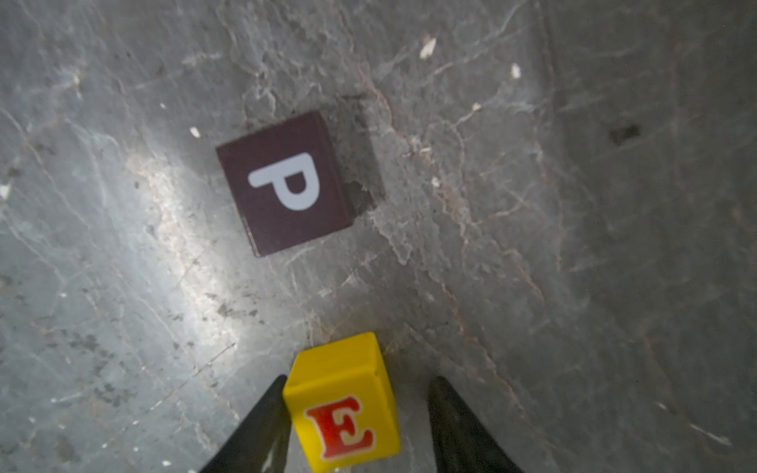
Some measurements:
Give the lateral move that would center the gripper on the block @ 337,390. Answer in inches. Just the number. Positive means right. -0.3
